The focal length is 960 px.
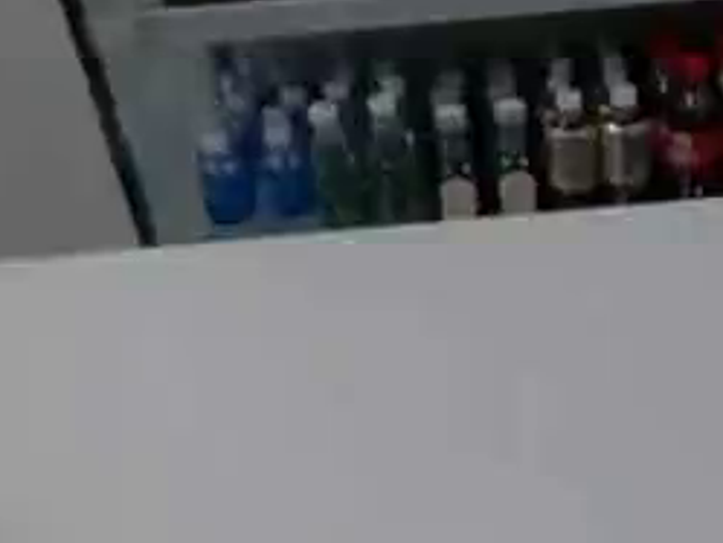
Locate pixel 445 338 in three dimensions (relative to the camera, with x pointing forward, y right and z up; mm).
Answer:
(348, 31, -24)

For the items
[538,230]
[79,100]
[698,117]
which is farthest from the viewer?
[79,100]

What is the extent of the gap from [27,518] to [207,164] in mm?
982

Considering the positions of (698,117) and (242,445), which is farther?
(698,117)

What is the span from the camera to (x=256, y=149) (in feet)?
4.14

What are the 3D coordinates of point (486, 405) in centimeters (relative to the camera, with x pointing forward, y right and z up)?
(30.9, 4.1, -4.3)

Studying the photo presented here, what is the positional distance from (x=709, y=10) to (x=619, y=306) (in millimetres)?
1023

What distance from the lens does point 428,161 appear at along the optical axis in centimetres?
123.6

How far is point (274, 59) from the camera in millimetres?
1380

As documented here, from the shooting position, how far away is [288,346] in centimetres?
36.0

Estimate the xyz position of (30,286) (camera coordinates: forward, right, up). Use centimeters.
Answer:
(43.7, -13.6, -0.8)

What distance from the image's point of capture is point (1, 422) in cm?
34.9

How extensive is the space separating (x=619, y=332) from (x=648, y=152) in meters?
0.90

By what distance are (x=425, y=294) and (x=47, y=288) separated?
0.16 meters

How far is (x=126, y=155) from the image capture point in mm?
1167

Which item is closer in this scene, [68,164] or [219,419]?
[219,419]

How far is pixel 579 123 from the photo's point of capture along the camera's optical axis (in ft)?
3.84

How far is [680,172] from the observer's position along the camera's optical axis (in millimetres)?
1183

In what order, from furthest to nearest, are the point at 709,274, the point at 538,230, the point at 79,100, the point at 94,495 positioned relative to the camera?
1. the point at 79,100
2. the point at 538,230
3. the point at 709,274
4. the point at 94,495

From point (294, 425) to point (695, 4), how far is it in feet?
3.58

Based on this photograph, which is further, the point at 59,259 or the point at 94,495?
the point at 59,259

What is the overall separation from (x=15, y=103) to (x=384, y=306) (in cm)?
171.1

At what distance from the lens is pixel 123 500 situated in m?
0.30
